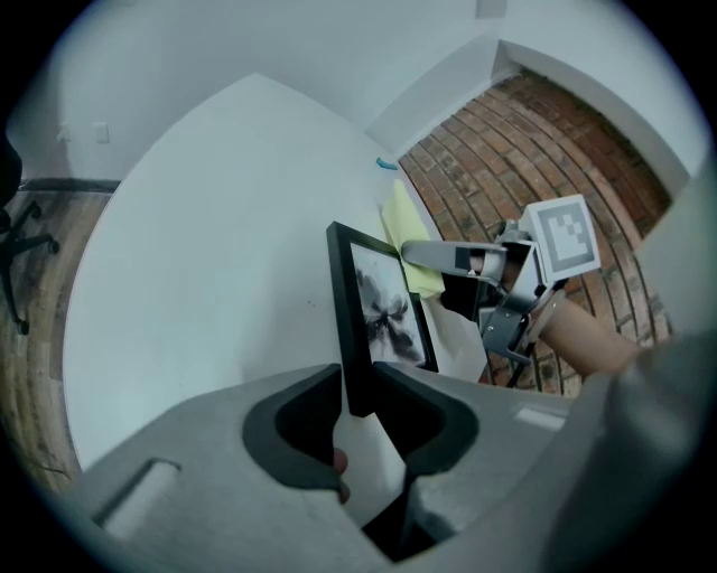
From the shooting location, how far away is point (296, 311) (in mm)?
102

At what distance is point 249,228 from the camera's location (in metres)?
0.101

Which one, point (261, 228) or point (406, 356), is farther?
point (406, 356)

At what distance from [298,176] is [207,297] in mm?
148

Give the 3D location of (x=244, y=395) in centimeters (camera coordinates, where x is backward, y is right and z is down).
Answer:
(-6.0, -5.0, 5.0)

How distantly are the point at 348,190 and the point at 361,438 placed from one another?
0.262 metres

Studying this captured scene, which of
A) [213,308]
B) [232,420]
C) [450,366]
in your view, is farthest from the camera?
[450,366]

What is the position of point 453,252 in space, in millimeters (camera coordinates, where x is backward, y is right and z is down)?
(-145, 90, -30)

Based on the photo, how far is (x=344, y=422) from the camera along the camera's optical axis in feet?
0.299

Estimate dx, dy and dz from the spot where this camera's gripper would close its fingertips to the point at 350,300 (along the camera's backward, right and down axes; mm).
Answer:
(-11, -13, -42)

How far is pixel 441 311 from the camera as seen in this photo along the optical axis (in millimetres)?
258

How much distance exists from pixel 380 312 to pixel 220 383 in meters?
0.121

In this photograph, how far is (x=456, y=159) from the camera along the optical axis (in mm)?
446

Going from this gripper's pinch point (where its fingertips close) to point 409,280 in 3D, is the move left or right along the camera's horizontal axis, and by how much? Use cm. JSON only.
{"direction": "right", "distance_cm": 5.2}

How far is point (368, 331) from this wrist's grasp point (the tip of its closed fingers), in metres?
0.023

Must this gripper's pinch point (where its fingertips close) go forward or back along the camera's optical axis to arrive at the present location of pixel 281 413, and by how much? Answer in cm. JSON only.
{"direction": "back", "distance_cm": 5.5}

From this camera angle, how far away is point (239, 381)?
0.066 metres

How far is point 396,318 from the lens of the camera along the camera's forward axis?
0.507ft

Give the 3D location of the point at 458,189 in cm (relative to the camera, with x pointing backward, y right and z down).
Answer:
(-44.8, 32.1, -29.9)

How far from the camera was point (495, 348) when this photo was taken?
13.2 centimetres

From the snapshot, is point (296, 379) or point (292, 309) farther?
point (292, 309)

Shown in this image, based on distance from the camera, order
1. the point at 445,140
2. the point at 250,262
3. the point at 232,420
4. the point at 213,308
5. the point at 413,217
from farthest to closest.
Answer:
the point at 445,140, the point at 413,217, the point at 250,262, the point at 213,308, the point at 232,420

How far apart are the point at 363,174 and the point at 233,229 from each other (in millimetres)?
266

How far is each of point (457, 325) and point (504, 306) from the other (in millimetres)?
190

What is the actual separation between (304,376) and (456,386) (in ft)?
0.258

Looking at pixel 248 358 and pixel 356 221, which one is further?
pixel 356 221

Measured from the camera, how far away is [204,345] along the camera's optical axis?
0.062m
